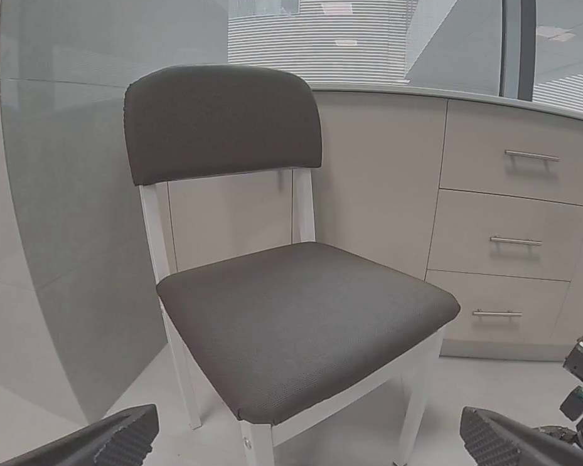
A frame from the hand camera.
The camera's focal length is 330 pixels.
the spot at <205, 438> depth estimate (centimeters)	68.1
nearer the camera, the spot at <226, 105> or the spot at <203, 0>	spot at <226, 105>
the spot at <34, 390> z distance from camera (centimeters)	67.8
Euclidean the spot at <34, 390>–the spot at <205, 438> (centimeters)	49.6
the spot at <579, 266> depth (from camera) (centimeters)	72.7
